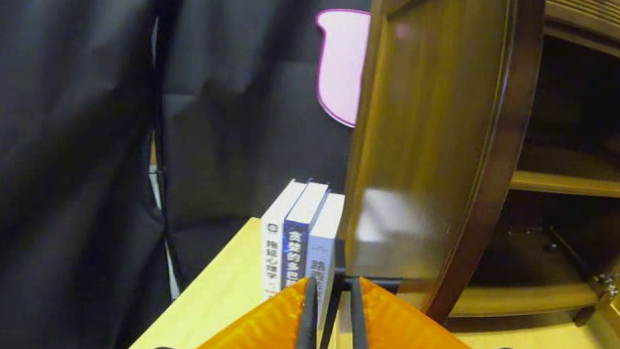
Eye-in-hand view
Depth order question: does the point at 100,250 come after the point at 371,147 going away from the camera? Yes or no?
yes

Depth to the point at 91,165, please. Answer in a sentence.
The depth of the point at 91,165 is 45.7 cm.

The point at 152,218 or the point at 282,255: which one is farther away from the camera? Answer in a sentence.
Of the two, the point at 152,218 and the point at 282,255, the farther is the point at 152,218.

